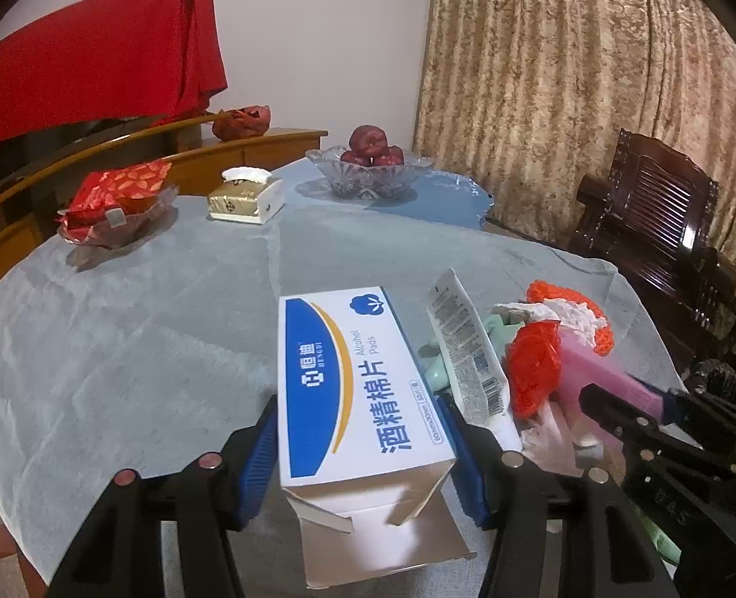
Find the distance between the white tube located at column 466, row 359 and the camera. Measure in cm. 20.2 centimetres
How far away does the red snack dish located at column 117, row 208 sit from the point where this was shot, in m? 0.340 metres
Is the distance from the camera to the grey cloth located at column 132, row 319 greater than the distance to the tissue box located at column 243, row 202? no
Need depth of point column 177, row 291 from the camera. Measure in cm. 30.9 centimetres
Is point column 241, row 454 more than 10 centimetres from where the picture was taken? no
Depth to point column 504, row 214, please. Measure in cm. 202.7 centimetres
